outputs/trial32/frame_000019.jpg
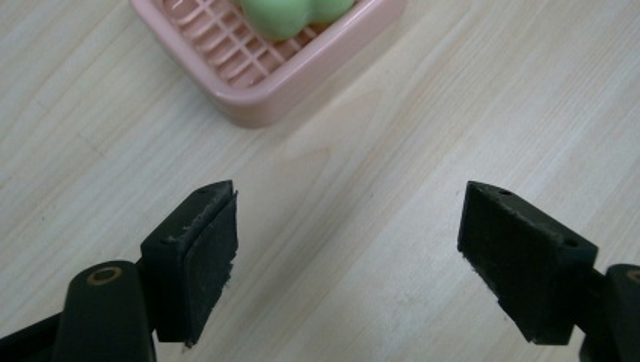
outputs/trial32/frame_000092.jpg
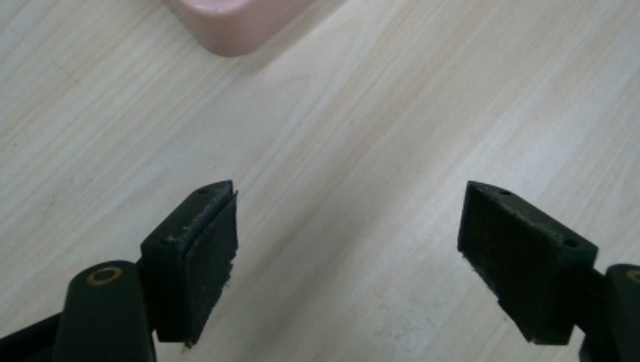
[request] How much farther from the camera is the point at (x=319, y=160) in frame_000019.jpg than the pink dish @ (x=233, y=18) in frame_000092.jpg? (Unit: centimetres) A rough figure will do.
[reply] 3 cm
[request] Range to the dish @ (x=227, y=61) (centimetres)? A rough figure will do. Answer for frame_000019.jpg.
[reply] 15 cm
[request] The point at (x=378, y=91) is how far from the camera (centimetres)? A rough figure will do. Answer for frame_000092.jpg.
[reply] 17 cm
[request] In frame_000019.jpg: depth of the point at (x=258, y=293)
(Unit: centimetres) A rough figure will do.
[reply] 16 cm
